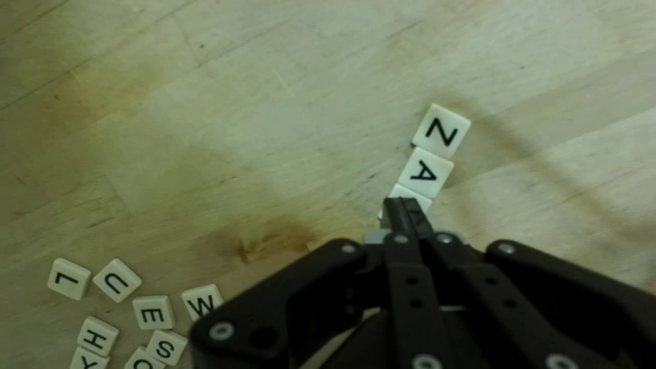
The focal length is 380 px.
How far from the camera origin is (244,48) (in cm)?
15.8

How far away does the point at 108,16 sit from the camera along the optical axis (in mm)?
158

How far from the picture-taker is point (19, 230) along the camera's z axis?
19.5 cm

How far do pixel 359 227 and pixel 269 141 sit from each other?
58 millimetres

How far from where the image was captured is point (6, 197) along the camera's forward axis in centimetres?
18.9

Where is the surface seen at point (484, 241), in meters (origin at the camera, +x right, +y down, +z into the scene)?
(0.072, 0.026, 0.177)

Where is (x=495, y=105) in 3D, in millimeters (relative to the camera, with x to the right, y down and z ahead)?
(69, -34, 157)

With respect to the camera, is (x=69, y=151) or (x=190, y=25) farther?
(x=69, y=151)

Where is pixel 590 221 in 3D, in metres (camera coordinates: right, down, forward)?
(0.117, 0.016, 0.170)

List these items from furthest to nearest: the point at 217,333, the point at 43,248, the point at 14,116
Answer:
the point at 43,248 > the point at 14,116 > the point at 217,333

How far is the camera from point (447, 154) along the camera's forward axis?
0.165m

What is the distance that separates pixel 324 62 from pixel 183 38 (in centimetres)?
6.1

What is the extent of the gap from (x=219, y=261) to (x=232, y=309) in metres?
0.104

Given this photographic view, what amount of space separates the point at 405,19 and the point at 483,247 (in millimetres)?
108

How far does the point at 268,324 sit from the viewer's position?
0.089m

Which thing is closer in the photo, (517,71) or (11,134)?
(517,71)

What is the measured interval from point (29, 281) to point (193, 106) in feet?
0.457

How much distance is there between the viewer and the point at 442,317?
0.282ft

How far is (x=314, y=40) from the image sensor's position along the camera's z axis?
0.508 feet

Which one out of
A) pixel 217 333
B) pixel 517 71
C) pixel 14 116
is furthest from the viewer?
pixel 14 116

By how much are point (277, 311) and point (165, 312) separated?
134 millimetres

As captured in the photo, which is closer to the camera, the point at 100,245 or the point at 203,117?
the point at 203,117

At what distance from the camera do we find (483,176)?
0.167m
